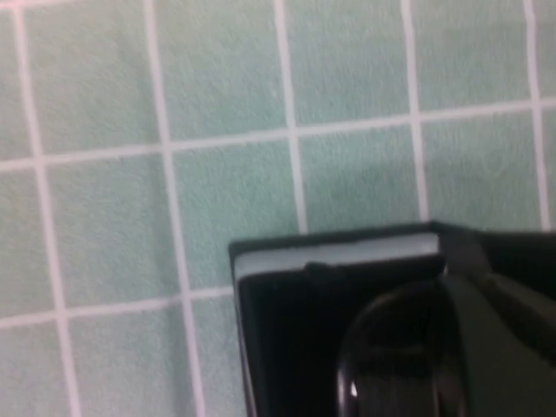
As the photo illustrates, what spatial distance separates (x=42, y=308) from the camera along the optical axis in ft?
0.528

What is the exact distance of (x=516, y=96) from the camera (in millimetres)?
171

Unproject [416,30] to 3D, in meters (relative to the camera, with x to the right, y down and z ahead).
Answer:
(0.047, -0.058, 0.168)

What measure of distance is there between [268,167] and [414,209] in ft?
0.162

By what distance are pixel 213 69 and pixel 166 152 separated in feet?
0.097

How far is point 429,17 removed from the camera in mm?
168

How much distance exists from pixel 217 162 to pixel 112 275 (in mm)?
48

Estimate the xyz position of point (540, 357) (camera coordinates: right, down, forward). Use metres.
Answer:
(0.042, 0.022, 0.083)

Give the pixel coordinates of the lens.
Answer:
[390,366]

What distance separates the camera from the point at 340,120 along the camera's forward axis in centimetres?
16.7

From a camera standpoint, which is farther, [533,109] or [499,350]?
[533,109]

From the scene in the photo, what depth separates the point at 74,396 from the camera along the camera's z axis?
16.3 cm

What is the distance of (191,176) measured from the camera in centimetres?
16.3

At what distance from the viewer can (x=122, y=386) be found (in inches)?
6.46

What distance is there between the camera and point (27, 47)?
0.514 ft

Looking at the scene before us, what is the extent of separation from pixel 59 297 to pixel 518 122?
156mm
